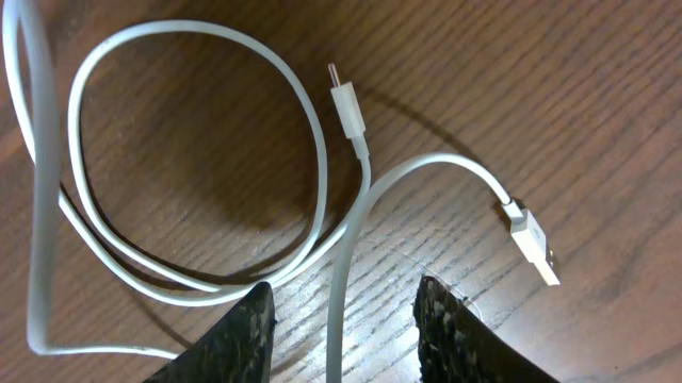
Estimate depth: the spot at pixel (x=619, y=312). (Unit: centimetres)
I'd estimate 13.8 cm.

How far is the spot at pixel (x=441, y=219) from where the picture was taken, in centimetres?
I'd say 12.7 cm.

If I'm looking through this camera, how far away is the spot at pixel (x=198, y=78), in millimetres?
113 mm.

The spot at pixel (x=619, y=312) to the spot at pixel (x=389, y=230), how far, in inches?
They're about 4.0 in apart.

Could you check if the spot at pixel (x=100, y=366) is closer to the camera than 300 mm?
yes

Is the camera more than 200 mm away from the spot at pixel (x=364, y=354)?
no

